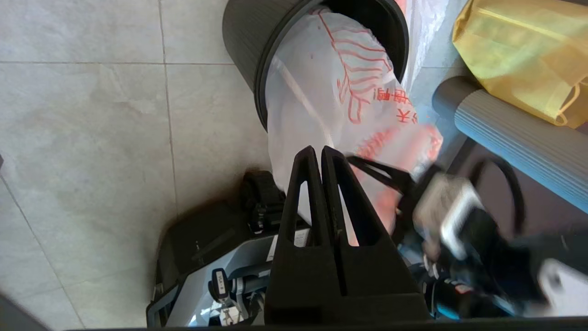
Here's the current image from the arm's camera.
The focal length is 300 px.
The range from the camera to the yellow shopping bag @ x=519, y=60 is 75.5 cm.
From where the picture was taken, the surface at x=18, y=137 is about 55.7 cm away.
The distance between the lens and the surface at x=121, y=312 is 96.7 cm.
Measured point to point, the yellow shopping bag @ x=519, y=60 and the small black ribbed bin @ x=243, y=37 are 72.4 cm apart.
